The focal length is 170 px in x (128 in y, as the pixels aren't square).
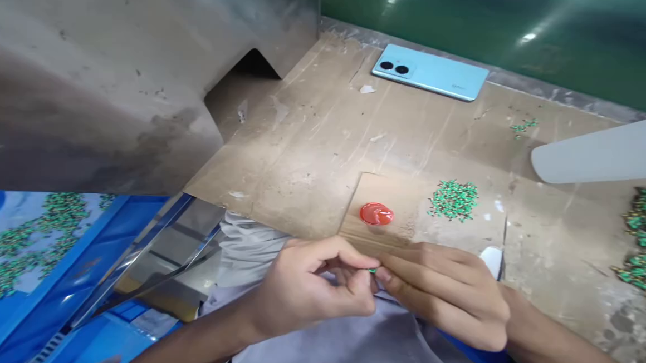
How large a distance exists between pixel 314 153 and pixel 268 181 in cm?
8.4

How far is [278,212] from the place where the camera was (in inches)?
9.11

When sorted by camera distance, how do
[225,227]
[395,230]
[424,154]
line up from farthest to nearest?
[225,227], [424,154], [395,230]

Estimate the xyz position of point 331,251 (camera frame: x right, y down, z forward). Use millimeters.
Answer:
(6, 74, 138)

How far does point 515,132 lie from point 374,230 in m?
0.280

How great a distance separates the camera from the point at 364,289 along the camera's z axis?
128 mm

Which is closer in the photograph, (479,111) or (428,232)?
(428,232)

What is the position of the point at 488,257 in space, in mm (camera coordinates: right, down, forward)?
(210, 129, 234)

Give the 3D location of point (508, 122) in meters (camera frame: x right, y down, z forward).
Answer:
(0.272, -0.116, 0.270)

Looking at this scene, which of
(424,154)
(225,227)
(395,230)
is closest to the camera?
(395,230)

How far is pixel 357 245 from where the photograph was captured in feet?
0.738

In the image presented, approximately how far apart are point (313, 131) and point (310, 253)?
208 millimetres

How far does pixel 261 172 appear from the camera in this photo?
0.242 meters

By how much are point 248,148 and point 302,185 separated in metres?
0.106

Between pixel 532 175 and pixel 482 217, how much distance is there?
11.0 cm

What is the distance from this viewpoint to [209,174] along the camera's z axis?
0.780 ft

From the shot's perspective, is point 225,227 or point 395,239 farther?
point 225,227

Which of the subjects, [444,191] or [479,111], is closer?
[444,191]

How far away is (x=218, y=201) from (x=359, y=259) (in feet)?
0.656

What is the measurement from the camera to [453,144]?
26.1 centimetres

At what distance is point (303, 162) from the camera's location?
0.246m

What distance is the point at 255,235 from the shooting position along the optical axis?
31.4 cm

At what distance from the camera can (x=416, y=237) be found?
234mm
